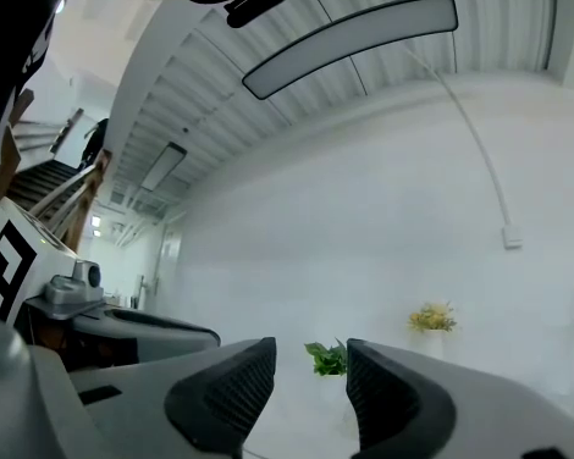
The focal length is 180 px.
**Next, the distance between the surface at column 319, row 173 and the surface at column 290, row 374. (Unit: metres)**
1.279 m.

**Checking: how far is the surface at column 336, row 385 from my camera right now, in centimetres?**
69.6 cm.

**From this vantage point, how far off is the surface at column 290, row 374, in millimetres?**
857 mm.

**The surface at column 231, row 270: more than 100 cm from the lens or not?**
Yep.

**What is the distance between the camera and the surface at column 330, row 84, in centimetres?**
129.6 cm.

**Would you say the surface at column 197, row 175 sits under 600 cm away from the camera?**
Yep.

